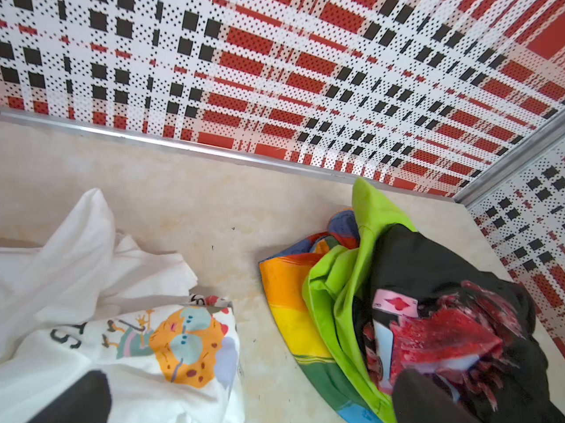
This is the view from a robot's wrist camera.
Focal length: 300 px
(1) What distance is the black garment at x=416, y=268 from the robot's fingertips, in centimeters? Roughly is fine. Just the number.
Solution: 29
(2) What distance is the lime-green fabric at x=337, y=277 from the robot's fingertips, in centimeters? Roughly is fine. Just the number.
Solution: 28
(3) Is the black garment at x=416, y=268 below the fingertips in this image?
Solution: no
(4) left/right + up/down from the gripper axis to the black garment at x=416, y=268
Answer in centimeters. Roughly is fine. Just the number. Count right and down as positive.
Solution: (18, 10)
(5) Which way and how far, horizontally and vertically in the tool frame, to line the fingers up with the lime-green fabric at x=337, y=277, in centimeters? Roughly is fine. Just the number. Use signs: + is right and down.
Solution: (11, 13)
